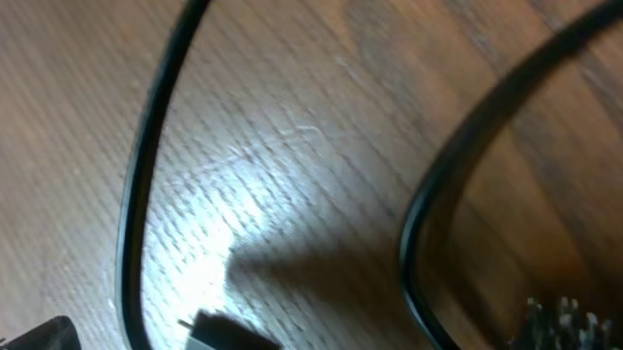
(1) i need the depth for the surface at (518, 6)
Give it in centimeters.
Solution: In this image, the depth of the surface at (518, 6) is roughly 9.6 centimeters.
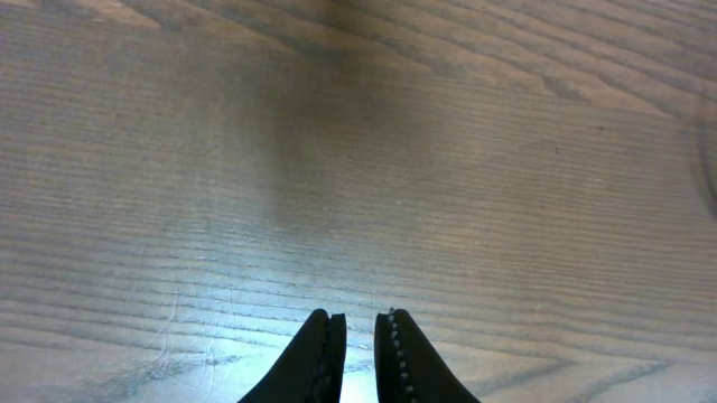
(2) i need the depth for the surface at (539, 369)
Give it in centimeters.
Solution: In this image, the depth of the surface at (539, 369) is roughly 24.6 centimeters.
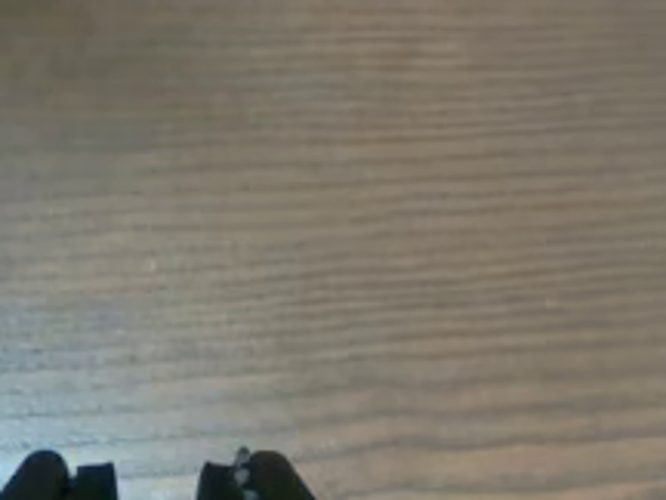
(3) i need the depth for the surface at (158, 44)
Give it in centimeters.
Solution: In this image, the depth of the surface at (158, 44) is roughly 23.7 centimeters.
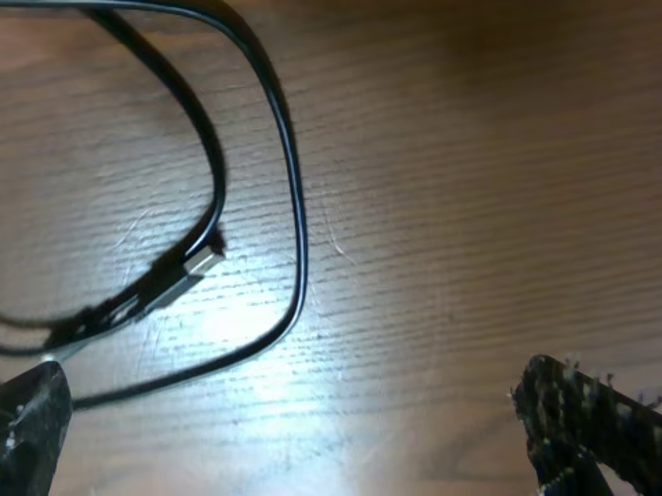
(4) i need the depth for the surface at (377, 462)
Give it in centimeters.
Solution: In this image, the depth of the surface at (377, 462) is roughly 22.5 centimeters.
